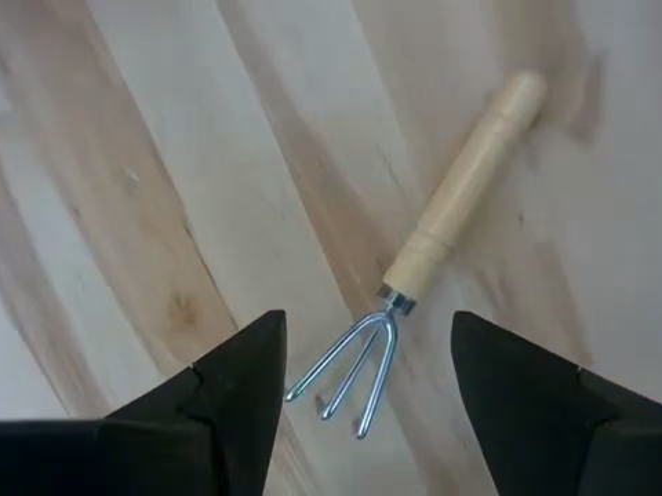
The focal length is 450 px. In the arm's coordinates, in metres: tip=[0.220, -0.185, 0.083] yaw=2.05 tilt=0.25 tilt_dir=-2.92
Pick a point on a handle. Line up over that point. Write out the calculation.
Handle: pixel (512, 110)
Spot straight below the gripper: (343, 277)
Offset right in the image: about 0.066 m
Offset up in the image: about 0.067 m
Image right, in the arm's axes = (cos(yaw), sin(yaw)) = (cos(2.05), sin(2.05)) = (-0.461, 0.887)
Image up, in the arm's axes = (-sin(yaw), cos(yaw)) = (-0.887, -0.461)
Move = offset right * image right + offset up * image up = 0.066 * (-0.461, 0.887) + 0.067 * (-0.887, -0.461) = (-0.090, 0.028) m
Target = tip + move = (0.220, -0.185) + (-0.090, 0.028) = (0.130, -0.157) m
Distance to move = sqrt((-0.090)^2 + 0.028^2) = 0.094 m
Lined up before the move (within 0.02 m)? 0.094 >= 0.02, so no
